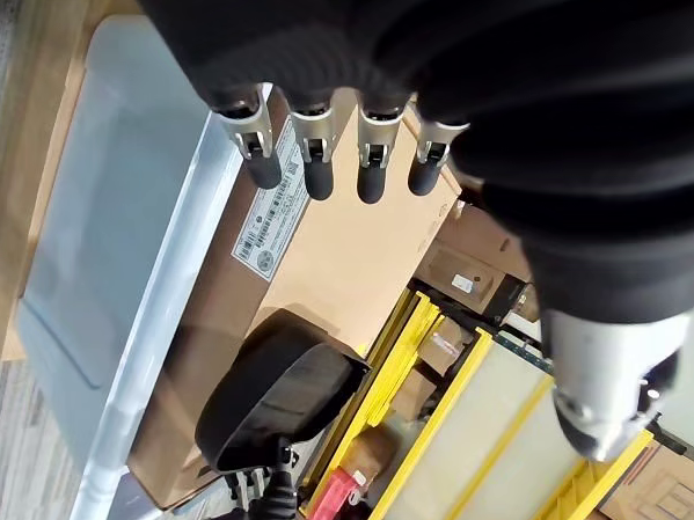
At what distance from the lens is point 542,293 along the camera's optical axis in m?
0.072

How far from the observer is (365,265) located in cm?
39.9

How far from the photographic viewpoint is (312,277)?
32.4 cm

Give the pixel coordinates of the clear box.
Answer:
(131, 285)

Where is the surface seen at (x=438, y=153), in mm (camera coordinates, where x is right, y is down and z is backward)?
(36, -42, -141)

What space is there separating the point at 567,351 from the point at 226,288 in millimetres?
264

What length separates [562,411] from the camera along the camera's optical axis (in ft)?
0.285

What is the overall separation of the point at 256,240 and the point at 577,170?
254 millimetres

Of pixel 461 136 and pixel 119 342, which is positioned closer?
pixel 461 136

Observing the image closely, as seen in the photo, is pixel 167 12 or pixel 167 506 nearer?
pixel 167 12

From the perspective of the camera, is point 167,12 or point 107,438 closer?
point 167,12

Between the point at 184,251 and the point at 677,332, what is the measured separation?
299 mm

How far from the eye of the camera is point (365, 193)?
170 millimetres

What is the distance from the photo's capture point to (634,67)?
0.040m

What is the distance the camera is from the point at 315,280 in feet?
1.084

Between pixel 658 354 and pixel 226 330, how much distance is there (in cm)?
27.6

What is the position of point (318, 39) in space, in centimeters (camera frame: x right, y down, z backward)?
(-0.5, -3.7, -6.3)

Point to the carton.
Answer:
(318,250)

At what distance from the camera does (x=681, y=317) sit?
6.3cm
